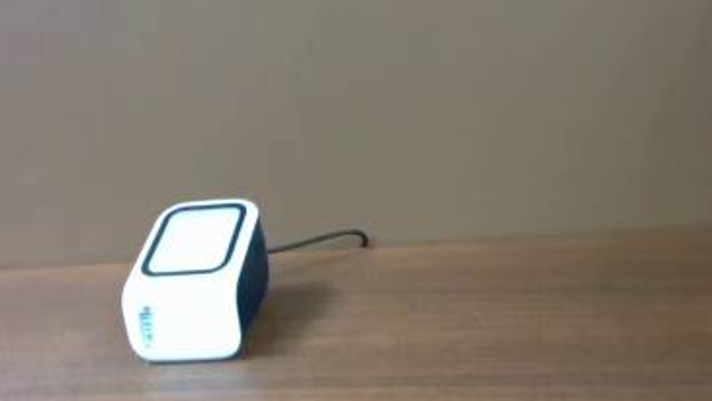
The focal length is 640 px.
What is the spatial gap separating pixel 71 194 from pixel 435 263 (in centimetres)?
38.0

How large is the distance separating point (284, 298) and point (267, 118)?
17.1 cm

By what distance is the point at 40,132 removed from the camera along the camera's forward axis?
66.7 centimetres

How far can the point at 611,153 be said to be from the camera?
1.873 feet

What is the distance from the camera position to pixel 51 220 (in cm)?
70.4

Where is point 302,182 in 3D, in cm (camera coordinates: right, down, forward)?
(-5.0, -1.6, 63.7)

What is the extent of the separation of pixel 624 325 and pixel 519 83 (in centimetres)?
23.6

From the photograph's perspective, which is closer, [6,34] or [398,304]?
[398,304]

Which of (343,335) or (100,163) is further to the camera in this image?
(100,163)

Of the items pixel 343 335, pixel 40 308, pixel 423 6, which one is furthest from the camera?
pixel 40 308

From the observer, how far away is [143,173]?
66.4cm

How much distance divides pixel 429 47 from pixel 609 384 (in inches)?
12.82

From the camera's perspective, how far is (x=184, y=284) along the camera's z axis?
0.482 m

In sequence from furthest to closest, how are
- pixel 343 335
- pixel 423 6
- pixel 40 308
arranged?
pixel 40 308
pixel 423 6
pixel 343 335

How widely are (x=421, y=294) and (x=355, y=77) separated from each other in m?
0.205

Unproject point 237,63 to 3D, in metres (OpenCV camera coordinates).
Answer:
(-0.104, -0.123, 0.605)

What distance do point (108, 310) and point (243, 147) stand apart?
19.3 centimetres

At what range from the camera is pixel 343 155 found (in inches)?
24.36

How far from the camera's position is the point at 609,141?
22.34 inches

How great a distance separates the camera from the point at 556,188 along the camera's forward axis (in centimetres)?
59.3

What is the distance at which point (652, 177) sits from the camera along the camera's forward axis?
572 mm

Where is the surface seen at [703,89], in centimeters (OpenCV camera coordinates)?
(30.7, -10.0, 53.6)

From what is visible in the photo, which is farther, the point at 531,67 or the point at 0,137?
the point at 0,137
